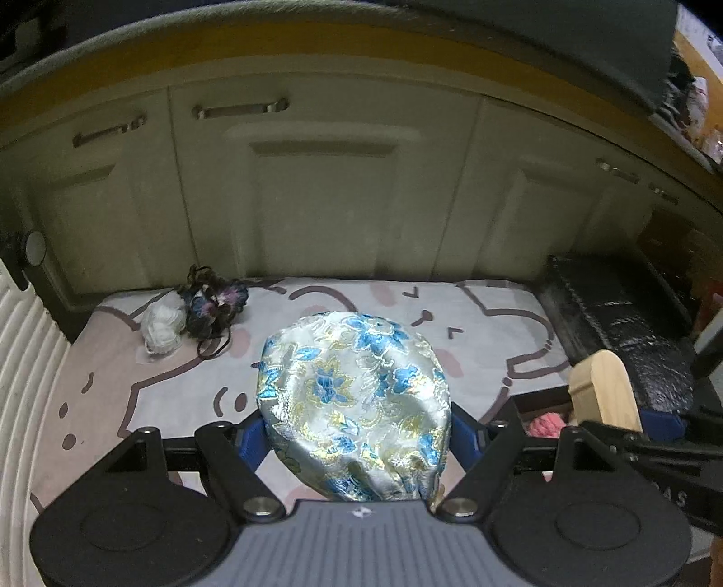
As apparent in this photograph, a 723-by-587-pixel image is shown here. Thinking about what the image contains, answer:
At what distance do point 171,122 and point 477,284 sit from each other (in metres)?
0.48

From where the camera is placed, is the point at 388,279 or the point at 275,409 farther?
the point at 388,279

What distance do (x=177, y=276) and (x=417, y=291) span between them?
355mm

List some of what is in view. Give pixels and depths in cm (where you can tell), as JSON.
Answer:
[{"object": "cartoon-print mat", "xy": [180, 388], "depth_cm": 34.5}, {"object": "white ribbed radiator", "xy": [22, 375]}, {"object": "white yarn ball", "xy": [161, 327], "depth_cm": 35.4}, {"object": "wooden board", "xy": [603, 390], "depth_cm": 17.0}]

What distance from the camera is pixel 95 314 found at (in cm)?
40.4

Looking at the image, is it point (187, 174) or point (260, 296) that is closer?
point (187, 174)

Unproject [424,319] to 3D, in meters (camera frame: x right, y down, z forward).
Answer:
(0.084, -0.017, 0.457)

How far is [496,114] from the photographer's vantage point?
1.053 ft

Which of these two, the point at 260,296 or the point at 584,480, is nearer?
the point at 584,480

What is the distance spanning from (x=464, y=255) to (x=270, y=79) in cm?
36.7

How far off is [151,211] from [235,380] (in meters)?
0.25

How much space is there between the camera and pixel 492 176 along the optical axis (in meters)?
0.39

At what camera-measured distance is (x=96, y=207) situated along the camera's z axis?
1.059 ft

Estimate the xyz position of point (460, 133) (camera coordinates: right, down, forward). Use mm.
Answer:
(116, -235, 341)

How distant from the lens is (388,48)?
0.770ft

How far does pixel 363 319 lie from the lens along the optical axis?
0.493 ft

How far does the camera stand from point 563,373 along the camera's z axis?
1.390ft

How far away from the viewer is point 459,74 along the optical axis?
266 mm
